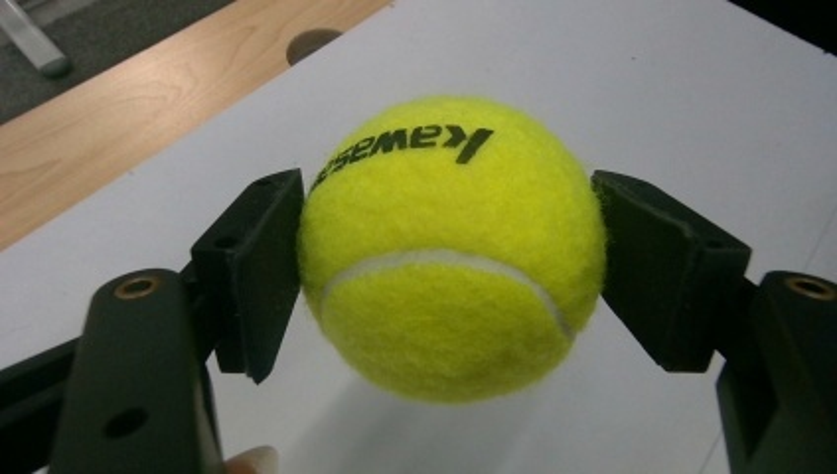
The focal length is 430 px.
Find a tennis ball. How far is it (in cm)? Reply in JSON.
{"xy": [453, 245], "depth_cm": 6.1}
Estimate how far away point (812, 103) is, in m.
0.289
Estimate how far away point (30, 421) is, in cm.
6.3
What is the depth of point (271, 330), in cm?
8.4
